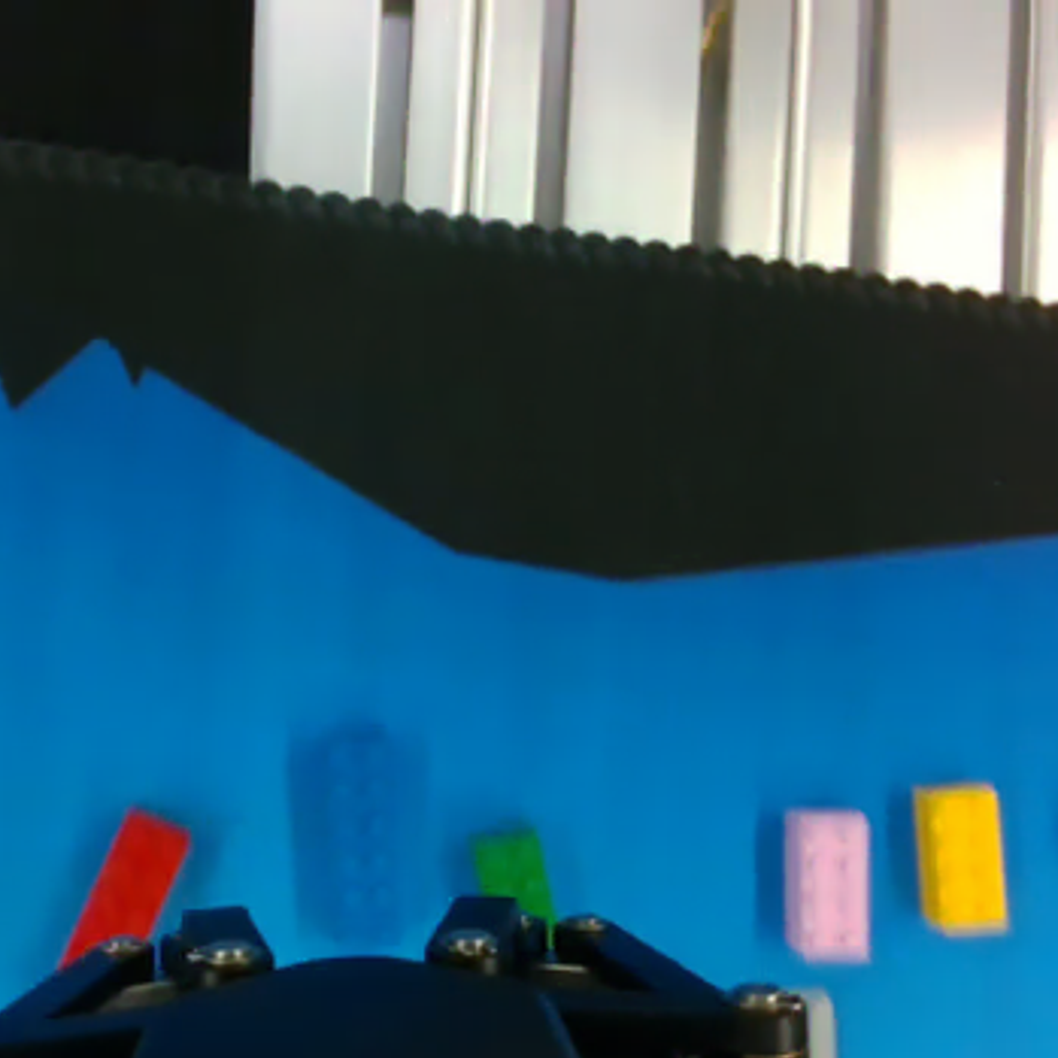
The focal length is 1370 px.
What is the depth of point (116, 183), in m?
0.326
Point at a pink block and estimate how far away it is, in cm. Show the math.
Position in the image: (826, 835)
Endpoints: (827, 810), (827, 962)
Span in the image = 962 - 810 = 152 px
Real span ~ 3.6 cm
Depth = focal length * real span / span in the image = 1370 * 3.6 / 152 = 32.4 cm
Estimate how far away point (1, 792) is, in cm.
31.9
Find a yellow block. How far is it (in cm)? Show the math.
Position in the image: (962, 847)
Endpoints: (954, 785), (967, 936)
Span in the image = sqrt((967 - 954)**2 + (936 - 785)**2) = 152 px
Real span ~ 3.6 cm
Depth = focal length * real span / span in the image = 1370 * 3.6 / 152 = 32.4 cm
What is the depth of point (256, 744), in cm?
32.5
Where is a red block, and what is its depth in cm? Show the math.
Position in the image: (153, 844)
Endpoints: (94, 884), (160, 914)
Span in the image = sqrt((160 - 94)**2 + (914 - 884)**2) = 72 px
Real span ~ 1.7 cm
Depth = focal length * real span / span in the image = 1370 * 1.7 / 72 = 32.3 cm
